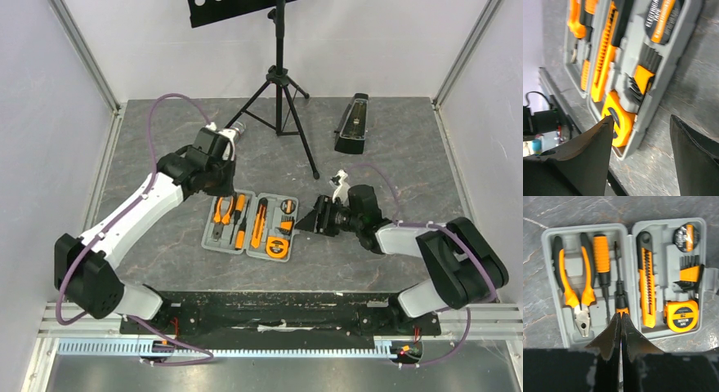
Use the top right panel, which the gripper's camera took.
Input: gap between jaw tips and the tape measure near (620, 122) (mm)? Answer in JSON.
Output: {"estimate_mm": 62}
